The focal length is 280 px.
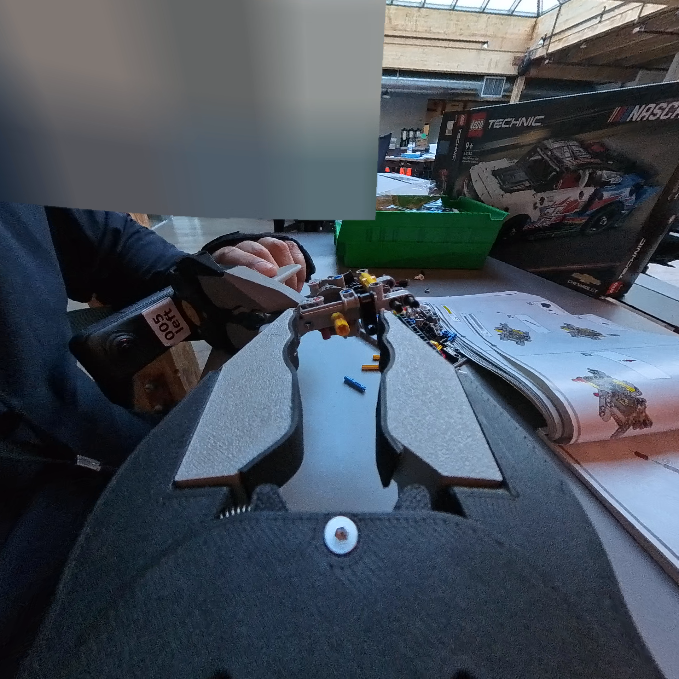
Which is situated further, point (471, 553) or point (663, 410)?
point (663, 410)

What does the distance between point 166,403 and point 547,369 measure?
1159 mm

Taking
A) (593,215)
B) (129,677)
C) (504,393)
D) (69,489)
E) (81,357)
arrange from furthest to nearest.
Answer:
(593,215) > (504,393) > (81,357) > (69,489) > (129,677)

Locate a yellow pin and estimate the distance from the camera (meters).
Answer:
(340, 323), 0.143 meters

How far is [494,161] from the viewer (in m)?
0.569

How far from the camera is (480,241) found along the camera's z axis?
20.13 inches

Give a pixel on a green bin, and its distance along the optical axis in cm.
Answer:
(415, 238), 50.6 cm

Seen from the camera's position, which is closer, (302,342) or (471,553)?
(471,553)

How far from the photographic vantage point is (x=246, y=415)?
0.077 m

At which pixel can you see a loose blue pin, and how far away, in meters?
[354,384], 0.269 meters

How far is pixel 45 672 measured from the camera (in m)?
0.039

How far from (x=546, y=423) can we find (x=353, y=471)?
0.155m

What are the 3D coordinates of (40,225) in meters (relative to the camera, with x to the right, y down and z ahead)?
(-0.234, -0.089, 0.222)

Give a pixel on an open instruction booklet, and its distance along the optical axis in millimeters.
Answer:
[551, 352], 284 millimeters

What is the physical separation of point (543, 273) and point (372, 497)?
0.532 meters

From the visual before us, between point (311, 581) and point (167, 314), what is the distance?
0.840ft

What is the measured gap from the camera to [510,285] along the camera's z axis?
48.9 cm

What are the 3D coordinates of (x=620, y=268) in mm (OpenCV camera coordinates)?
(413, -104, 419)

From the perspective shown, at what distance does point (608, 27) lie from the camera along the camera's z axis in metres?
4.902

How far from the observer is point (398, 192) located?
644 mm

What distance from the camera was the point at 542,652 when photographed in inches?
1.50
